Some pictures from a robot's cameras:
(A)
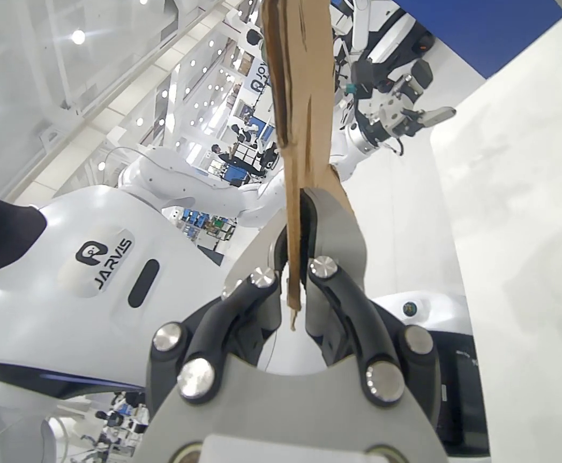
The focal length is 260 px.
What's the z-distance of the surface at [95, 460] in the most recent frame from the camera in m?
3.99 m.

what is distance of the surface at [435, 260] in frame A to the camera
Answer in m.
1.22 m.

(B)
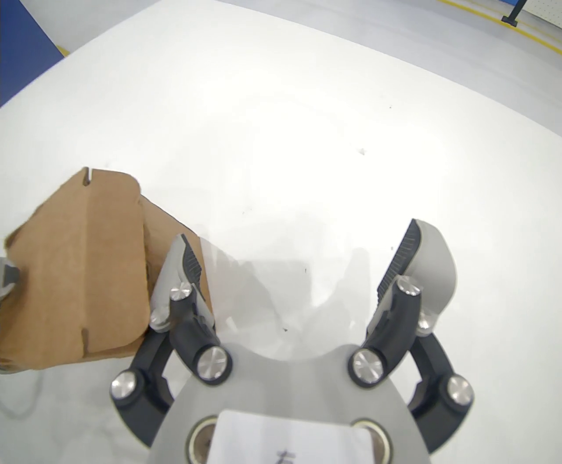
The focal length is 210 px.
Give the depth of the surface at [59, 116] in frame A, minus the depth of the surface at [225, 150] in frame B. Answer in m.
4.17 m.

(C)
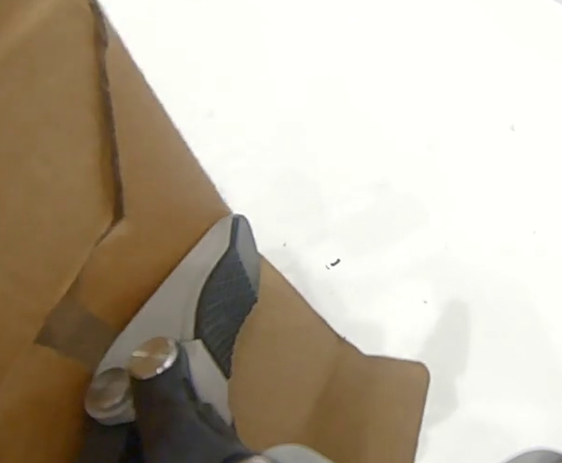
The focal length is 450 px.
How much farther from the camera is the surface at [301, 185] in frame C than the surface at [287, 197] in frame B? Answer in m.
0.19 m.

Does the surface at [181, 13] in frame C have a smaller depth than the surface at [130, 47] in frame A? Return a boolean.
True

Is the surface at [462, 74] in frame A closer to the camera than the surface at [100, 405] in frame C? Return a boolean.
False

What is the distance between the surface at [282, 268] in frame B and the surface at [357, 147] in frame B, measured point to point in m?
0.15 m.

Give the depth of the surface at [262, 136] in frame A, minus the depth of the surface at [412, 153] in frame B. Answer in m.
5.02 m.

